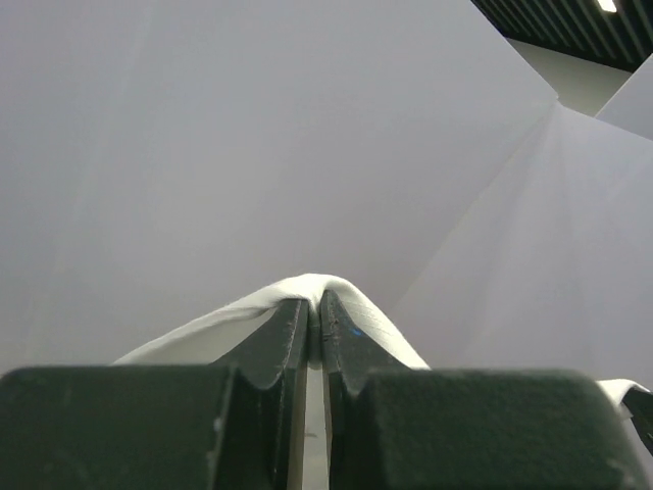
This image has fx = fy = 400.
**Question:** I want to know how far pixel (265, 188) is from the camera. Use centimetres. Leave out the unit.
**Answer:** 76.1

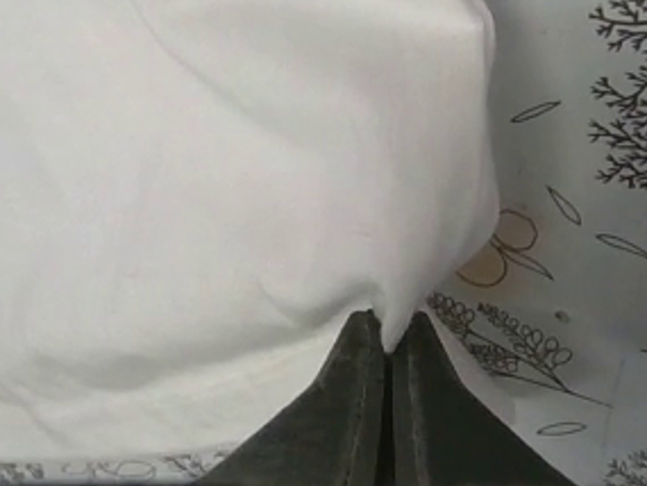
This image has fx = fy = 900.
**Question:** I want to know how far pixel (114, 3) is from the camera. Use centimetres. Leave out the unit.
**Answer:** 17.3

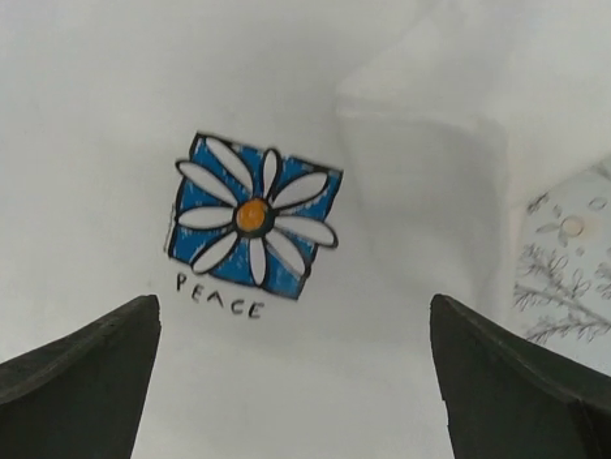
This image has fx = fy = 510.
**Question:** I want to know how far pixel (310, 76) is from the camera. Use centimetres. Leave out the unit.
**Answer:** 23.3

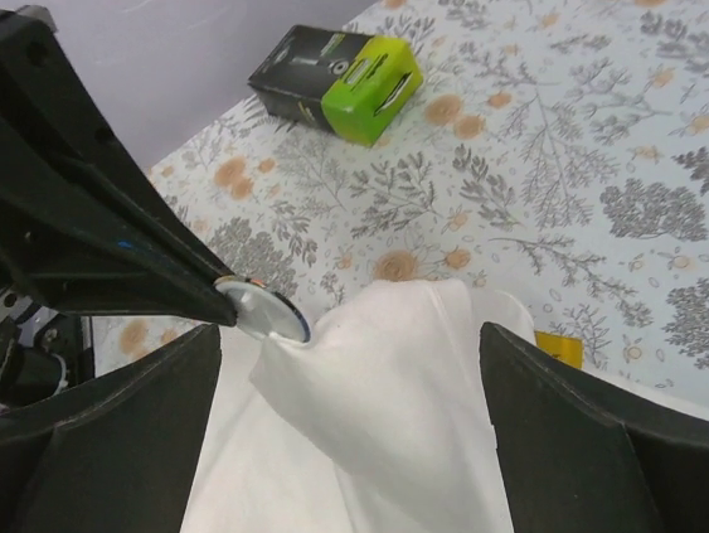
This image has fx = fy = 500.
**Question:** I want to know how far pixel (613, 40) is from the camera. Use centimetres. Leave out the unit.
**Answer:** 44.5

